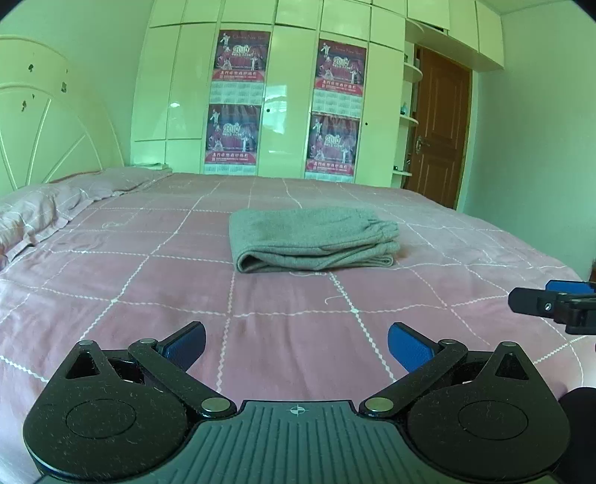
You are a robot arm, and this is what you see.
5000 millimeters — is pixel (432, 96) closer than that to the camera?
Yes
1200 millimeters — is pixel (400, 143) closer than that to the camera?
No
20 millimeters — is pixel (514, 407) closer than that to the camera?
No
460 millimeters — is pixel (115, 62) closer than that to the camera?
No
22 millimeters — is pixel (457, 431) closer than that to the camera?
No
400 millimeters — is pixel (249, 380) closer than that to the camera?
Yes
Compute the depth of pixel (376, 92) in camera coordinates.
1856 millimeters
